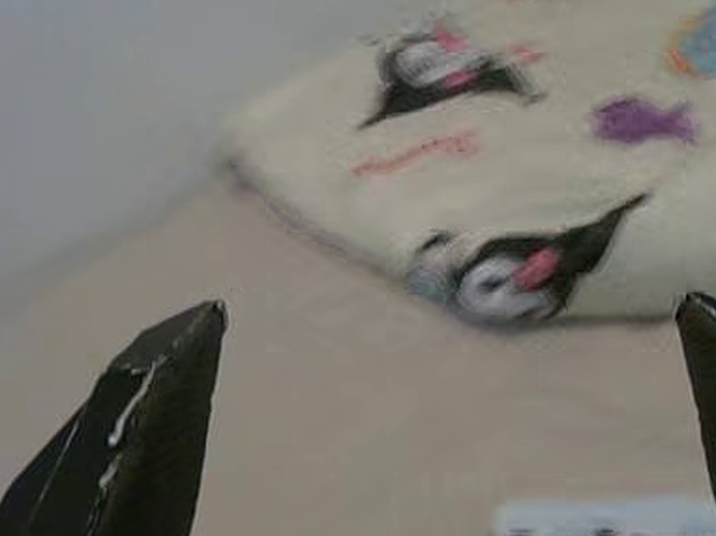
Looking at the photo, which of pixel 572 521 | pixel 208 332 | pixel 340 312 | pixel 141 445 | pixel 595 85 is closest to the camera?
pixel 141 445

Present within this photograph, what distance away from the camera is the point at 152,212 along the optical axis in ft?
3.148

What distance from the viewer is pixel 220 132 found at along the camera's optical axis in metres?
0.978

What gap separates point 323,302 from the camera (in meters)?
0.773

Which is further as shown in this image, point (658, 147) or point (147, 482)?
point (658, 147)

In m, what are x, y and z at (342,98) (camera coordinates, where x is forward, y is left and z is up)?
(0.966, 0.019, 0.215)

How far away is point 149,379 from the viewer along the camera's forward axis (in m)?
0.089

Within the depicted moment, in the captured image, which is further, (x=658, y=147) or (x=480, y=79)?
(x=480, y=79)

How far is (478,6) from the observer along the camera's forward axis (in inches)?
42.28

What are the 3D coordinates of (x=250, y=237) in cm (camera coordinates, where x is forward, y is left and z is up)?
(88.5, 12.1, 3.6)

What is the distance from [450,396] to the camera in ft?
2.106

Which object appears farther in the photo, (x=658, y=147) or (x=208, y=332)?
(x=658, y=147)

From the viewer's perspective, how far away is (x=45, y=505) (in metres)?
0.075

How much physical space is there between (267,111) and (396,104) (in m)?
0.163

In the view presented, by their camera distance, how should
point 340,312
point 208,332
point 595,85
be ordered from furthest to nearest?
1. point 595,85
2. point 340,312
3. point 208,332

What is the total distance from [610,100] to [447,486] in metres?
0.497

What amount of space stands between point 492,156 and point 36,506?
0.784 metres

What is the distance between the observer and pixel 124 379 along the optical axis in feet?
0.293

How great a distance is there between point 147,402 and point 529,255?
0.603m

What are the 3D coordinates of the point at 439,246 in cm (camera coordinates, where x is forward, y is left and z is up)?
(72.2, -7.7, 2.1)

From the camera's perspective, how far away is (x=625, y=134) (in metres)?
0.797

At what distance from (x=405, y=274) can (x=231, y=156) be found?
33.2cm

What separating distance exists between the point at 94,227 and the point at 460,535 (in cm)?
59.1
